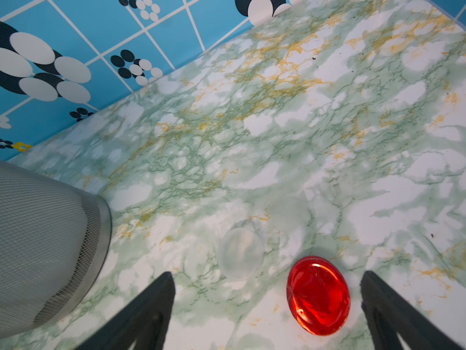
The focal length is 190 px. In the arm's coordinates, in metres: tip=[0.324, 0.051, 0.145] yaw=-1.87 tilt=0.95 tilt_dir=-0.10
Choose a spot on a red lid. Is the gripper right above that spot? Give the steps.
Red lid: at (318, 295)
Going straight down, the gripper lands at: (295, 278)
Offset right in the image ≈ 0.020 m
Offset up in the image ≈ -0.014 m
Image right, in the arm's axes = (cos(yaw), sin(yaw)) = (cos(-1.87), sin(-1.87)) = (-0.295, -0.956)
Image up, in the arm's axes = (-sin(yaw), cos(yaw)) = (0.956, -0.295)
Move = offset right · image right + offset up · image up = 0.020 · (-0.295, -0.956) + (-0.014) · (0.956, -0.295) = (-0.019, -0.015) m
Goal = tip + move = (0.324, 0.051) + (-0.019, -0.015) = (0.305, 0.036) m
Distance to move = √((-0.019)² + (-0.015)²) = 0.024 m
Lined up (within 0.02 m)? 0.024 ≥ 0.02, so no
